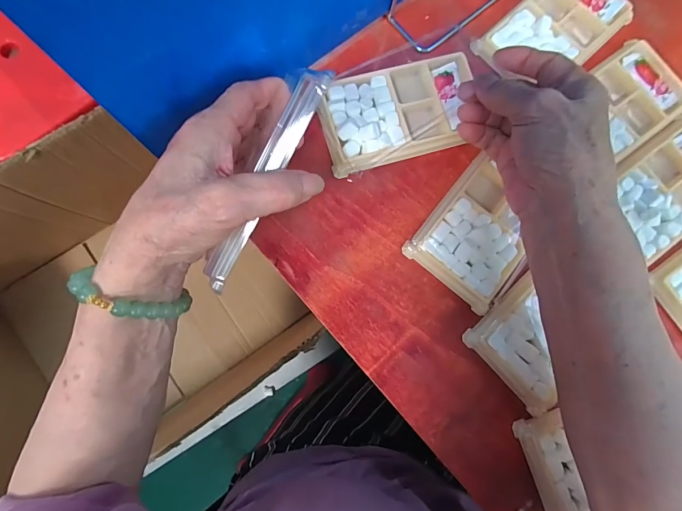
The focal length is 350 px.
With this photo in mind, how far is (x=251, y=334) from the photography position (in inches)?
24.21

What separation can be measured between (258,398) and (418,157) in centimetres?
48.7

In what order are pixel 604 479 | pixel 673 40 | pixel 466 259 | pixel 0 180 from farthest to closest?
pixel 0 180, pixel 673 40, pixel 466 259, pixel 604 479

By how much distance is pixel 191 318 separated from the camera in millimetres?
603

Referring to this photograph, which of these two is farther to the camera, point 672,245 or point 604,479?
point 672,245

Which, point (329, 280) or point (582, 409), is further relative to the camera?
point (329, 280)

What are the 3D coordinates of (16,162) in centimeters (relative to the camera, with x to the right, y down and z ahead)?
(-35.2, -10.1, 38.0)

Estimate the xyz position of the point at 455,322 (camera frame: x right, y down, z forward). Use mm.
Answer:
(89, 52, 273)

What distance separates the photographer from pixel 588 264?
18.9 centimetres

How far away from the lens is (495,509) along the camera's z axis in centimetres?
25.4

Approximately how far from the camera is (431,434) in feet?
0.85

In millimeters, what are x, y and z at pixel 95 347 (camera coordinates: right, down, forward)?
(-138, 52, 198)

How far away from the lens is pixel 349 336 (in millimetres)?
264

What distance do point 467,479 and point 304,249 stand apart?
0.680 ft

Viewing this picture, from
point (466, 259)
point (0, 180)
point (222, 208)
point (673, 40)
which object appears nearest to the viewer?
point (222, 208)

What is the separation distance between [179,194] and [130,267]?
0.155 ft

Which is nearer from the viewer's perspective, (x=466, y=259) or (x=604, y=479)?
(x=604, y=479)

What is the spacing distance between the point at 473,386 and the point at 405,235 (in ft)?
0.41

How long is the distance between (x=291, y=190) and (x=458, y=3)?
269 millimetres

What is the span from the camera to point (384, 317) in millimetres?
269

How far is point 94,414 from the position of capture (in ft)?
0.69

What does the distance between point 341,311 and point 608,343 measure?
0.16m

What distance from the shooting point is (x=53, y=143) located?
1.272ft
